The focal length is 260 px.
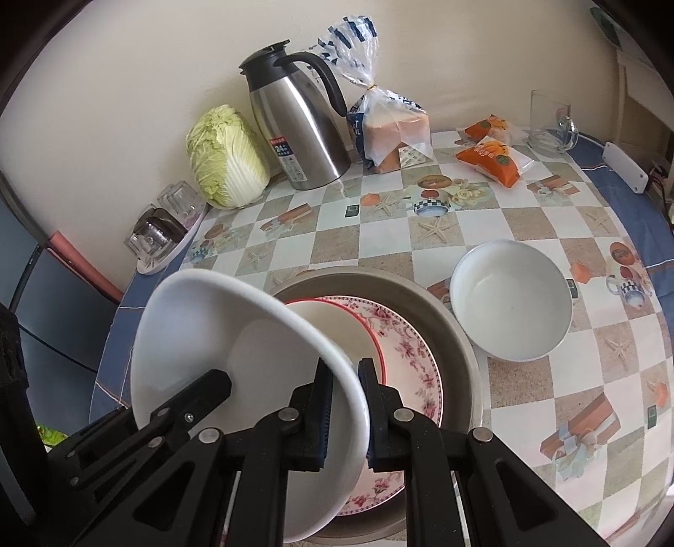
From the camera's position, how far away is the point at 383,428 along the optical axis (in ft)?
0.24

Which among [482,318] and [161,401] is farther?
[482,318]

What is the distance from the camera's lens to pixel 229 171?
1.290 ft

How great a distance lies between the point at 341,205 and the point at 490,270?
0.25 m

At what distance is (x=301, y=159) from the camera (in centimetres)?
39.1

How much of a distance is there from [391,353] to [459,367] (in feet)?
0.20

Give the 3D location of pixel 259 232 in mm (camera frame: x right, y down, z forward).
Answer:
(-143, -112, 423)

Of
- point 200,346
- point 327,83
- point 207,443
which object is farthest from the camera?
point 327,83

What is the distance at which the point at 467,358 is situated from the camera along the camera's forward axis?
162 millimetres

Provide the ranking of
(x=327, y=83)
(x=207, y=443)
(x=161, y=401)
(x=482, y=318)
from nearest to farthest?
(x=207, y=443) → (x=161, y=401) → (x=482, y=318) → (x=327, y=83)

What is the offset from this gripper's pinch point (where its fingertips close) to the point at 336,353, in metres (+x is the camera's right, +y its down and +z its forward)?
(-0.002, -0.020, -0.056)

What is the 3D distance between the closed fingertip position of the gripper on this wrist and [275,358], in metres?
0.04

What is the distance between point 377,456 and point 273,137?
450mm

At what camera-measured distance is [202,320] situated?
4.62 inches

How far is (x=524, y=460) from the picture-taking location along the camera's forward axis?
0.15m

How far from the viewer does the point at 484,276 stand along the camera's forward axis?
0.708 feet

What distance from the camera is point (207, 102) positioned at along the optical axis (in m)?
0.40

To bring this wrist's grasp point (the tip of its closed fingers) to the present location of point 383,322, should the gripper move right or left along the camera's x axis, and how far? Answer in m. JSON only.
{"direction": "right", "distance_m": 0.033}

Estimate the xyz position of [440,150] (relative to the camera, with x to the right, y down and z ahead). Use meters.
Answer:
(0.180, -0.267, 0.392)

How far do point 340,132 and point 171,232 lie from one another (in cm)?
42.5

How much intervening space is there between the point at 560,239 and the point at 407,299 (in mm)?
235

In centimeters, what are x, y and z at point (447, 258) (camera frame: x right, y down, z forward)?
(12.1, -4.3, 27.6)

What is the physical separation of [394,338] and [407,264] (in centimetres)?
11.8

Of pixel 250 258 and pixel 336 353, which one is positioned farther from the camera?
pixel 250 258

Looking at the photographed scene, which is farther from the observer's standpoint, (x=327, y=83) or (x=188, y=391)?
(x=327, y=83)

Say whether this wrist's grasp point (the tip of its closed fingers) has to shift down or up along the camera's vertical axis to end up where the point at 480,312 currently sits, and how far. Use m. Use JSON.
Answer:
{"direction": "up", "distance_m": 0.022}

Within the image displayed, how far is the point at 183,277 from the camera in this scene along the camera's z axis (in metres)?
0.09
